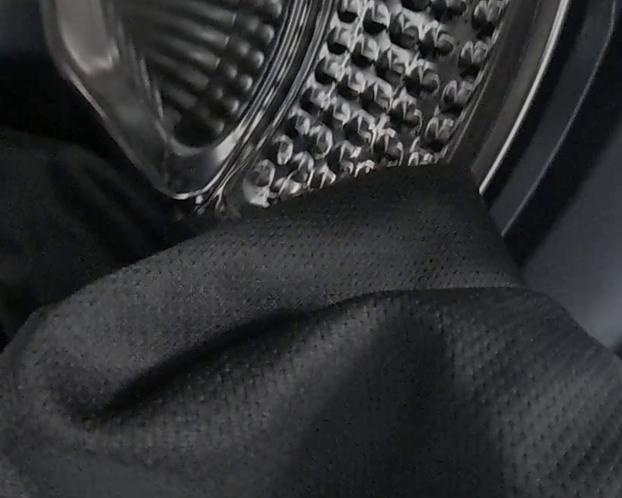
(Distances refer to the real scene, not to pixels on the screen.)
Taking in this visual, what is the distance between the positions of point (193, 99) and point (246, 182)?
0.289 feet

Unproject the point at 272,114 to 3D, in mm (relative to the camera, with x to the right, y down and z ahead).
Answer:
(-34, -120, 340)

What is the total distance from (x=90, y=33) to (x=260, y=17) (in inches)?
6.58

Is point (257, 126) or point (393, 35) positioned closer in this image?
point (393, 35)

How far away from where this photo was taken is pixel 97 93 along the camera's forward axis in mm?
209

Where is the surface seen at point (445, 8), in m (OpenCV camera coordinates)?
(0.089, -0.151, 0.221)

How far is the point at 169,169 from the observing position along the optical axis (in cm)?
29.7

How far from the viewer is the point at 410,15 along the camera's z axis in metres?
0.241

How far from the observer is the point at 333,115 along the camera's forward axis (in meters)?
0.310

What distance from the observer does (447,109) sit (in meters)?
0.242

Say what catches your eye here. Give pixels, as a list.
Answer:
- dark grey perforated cloth (336, 447)

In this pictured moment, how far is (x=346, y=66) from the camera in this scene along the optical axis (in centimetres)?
29.4

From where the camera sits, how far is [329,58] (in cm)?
30.2

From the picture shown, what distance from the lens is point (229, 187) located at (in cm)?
34.6

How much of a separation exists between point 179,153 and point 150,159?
0.034 m
